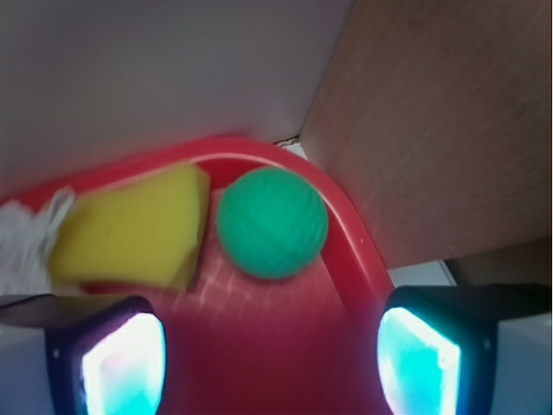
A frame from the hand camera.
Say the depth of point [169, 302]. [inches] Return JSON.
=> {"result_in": 4.5}
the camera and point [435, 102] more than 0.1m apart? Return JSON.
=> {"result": false}
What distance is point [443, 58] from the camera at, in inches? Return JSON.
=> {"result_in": 2.6}
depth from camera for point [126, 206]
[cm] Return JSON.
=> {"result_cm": 10.8}
